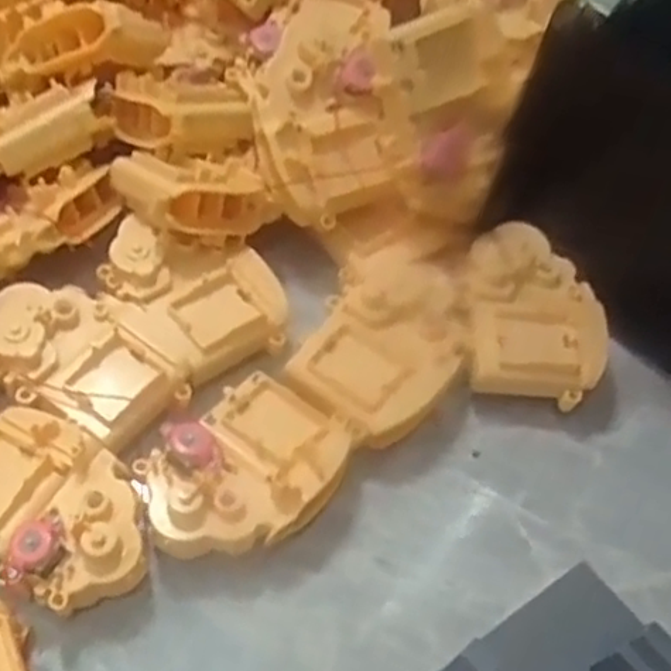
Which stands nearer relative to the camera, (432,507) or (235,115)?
(432,507)

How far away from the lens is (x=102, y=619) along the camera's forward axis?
1.191 feet

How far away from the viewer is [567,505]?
1.424 feet

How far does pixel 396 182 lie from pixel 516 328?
0.096 meters

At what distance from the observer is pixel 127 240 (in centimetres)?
45.0

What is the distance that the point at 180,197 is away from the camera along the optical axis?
17.23 inches

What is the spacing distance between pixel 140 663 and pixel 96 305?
0.592ft

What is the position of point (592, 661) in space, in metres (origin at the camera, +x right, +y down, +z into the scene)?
(0.112, 0.143, 0.374)

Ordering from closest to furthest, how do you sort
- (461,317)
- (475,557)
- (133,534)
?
(133,534), (475,557), (461,317)

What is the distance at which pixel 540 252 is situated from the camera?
482 millimetres

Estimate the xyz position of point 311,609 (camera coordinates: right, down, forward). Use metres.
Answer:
(-0.011, 0.125, 0.382)

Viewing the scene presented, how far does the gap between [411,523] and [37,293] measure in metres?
0.217

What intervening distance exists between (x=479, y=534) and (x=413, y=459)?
49 millimetres

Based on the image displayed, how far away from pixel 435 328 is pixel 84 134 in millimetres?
206

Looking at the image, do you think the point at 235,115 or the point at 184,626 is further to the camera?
the point at 235,115

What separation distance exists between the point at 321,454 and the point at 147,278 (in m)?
0.129

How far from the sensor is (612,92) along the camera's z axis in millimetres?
435

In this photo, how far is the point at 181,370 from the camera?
16.42 inches

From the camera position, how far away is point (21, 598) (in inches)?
14.07

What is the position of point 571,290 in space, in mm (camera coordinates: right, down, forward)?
(122, -21, 478)

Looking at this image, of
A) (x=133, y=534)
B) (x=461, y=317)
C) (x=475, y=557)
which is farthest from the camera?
(x=461, y=317)

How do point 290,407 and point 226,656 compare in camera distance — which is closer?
point 226,656

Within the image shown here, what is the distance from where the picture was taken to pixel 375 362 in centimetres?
43.7
